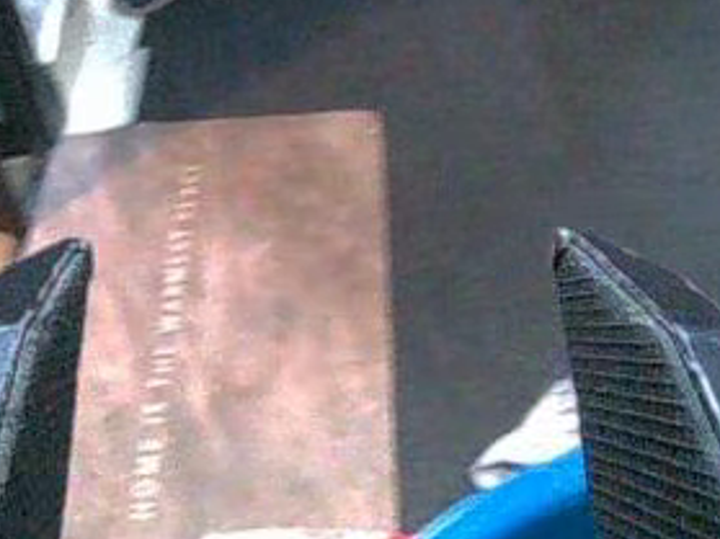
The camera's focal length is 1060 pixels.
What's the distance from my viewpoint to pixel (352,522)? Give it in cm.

Roughly 87.5 centimeters.

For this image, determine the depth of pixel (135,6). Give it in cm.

Approximately 126.6 centimeters.

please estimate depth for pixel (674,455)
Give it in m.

0.089 meters.

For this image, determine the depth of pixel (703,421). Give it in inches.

It's roughly 3.4 inches from the lens.

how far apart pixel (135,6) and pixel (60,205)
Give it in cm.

The distance is about 31.9 centimeters.

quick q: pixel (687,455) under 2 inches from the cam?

No.

